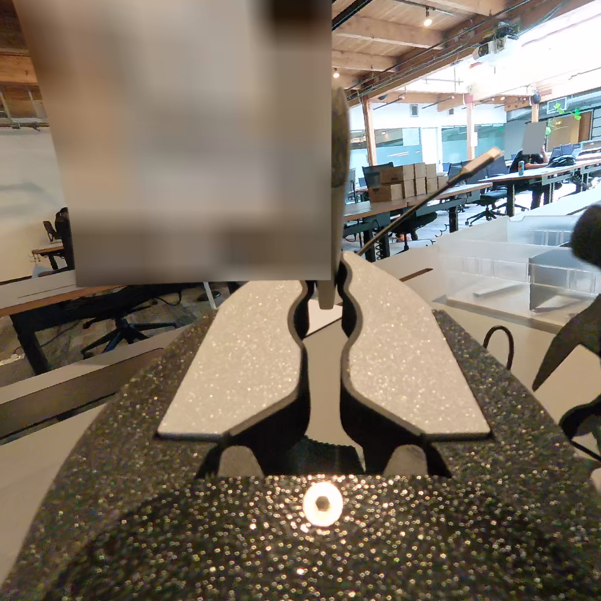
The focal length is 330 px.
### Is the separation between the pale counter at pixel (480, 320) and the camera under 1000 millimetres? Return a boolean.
True

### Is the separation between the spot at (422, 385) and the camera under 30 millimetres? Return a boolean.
False

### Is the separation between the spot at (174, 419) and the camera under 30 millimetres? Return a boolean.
False

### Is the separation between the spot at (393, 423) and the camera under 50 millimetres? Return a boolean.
False

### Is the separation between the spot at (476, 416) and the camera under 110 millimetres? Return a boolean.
True

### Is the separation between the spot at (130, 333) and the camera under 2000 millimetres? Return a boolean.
False

